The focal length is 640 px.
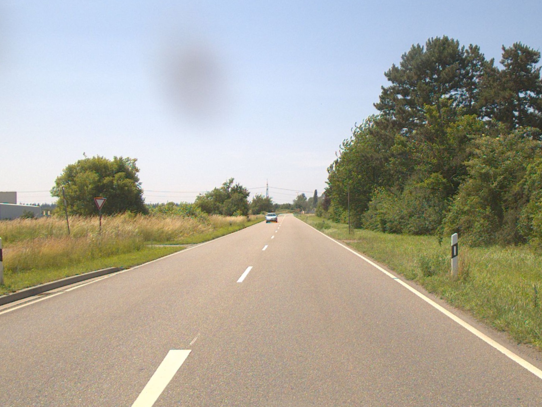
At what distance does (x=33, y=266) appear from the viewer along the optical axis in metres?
17.6

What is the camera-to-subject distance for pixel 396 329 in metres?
8.31

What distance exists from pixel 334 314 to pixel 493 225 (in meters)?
18.7

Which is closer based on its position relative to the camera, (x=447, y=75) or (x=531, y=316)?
(x=531, y=316)

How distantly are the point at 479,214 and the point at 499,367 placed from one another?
20392mm

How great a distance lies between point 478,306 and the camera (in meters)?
9.69

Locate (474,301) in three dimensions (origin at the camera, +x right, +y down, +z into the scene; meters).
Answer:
(3.23, 1.49, 9.96)

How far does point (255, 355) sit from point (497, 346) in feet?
9.13

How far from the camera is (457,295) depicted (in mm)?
10799

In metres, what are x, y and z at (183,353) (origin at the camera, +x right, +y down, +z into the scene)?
(-0.95, 1.54, 6.95)

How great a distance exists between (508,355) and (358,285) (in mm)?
6688

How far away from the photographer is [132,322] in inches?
358

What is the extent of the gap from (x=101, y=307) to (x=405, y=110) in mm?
41401

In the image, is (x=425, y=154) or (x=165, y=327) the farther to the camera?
(x=425, y=154)

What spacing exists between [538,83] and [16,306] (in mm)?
29279

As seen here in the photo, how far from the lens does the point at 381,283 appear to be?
44.7 feet

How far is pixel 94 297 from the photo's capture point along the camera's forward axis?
12.4 metres

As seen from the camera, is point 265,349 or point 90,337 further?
point 90,337

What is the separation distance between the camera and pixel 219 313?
378 inches

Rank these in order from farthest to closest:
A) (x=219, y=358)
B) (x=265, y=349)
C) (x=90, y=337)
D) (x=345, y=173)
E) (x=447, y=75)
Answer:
(x=345, y=173)
(x=447, y=75)
(x=90, y=337)
(x=265, y=349)
(x=219, y=358)

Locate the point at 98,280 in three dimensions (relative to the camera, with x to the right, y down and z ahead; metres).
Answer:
(-4.21, 1.79, 15.89)

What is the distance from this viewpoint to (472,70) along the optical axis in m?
51.7

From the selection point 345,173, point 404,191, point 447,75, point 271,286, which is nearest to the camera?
point 271,286
